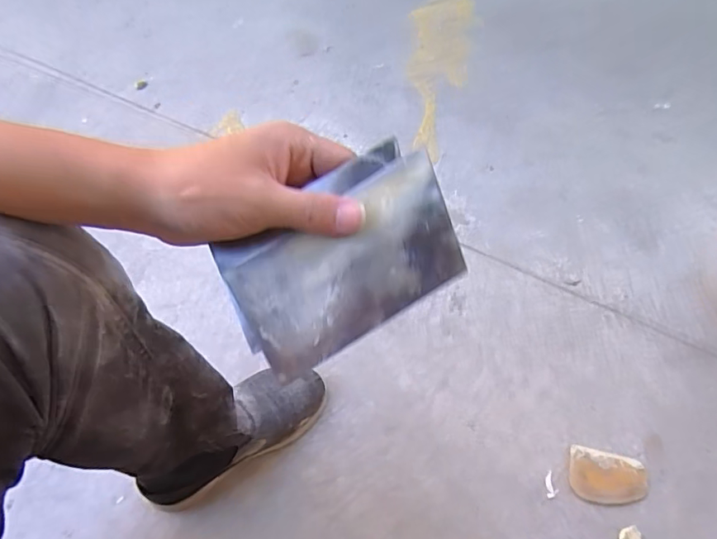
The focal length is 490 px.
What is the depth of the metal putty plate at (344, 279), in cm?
27.0
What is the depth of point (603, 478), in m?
0.645
